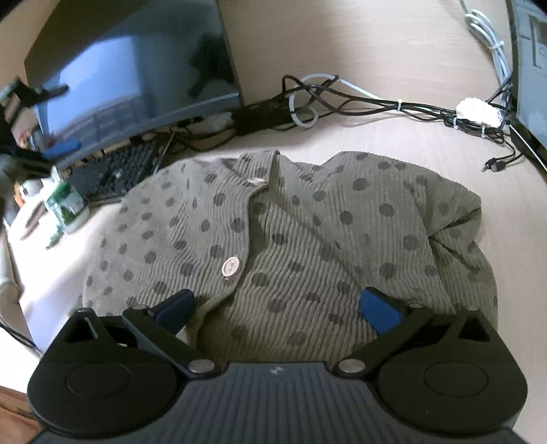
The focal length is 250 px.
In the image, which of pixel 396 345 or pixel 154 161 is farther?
pixel 154 161

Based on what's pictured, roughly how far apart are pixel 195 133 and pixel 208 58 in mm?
231

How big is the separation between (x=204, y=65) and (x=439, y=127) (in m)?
0.328

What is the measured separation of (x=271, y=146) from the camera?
35.9cm

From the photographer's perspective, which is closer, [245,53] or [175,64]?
[175,64]

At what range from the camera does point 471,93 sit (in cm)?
27.3

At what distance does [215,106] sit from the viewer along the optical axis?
10.63 inches

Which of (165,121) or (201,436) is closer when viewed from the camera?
(201,436)

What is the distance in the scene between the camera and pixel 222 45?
21.3cm

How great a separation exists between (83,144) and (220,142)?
0.340 m

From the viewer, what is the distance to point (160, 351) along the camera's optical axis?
61 millimetres

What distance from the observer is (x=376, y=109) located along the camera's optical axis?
1.137 feet

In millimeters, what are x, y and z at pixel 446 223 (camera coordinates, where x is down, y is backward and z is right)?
(-8, -139, 109)

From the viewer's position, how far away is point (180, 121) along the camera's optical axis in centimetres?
30.4

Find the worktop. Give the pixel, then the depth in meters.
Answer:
(444, 143), 0.260 meters

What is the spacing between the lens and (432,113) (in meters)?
0.308

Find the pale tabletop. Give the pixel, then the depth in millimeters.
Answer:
(427, 137), 279 millimeters

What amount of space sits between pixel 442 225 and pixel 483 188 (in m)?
0.118

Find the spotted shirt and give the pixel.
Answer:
[290, 232]

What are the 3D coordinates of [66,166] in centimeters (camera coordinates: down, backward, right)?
(-19.1, -50.2, -58.9)
